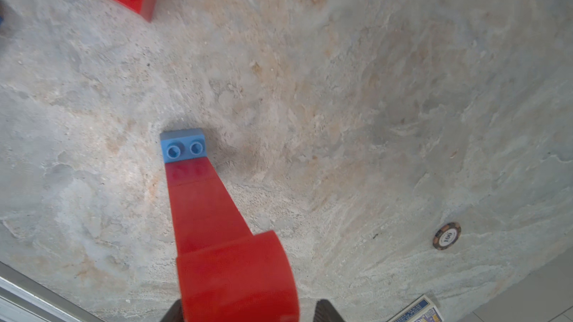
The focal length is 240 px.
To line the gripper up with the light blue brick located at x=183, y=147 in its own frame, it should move 5.1 cm to the left and 2.4 cm up.
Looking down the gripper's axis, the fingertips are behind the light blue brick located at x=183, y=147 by 10.1 cm.
